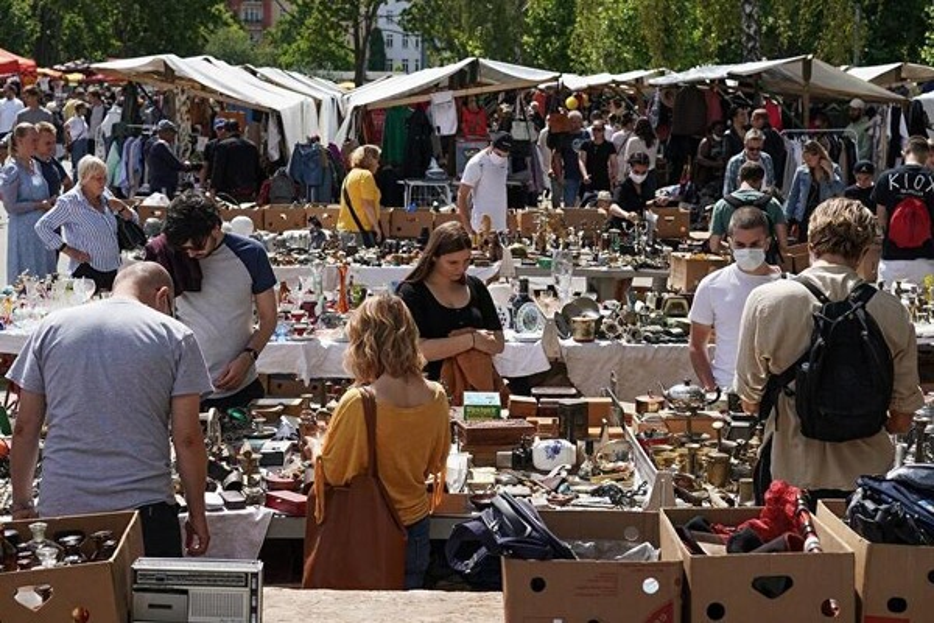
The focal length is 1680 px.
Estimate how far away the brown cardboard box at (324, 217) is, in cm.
1445.3
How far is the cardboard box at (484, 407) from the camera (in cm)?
696.9
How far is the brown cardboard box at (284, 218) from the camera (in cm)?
1450.0
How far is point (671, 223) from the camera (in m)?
14.055
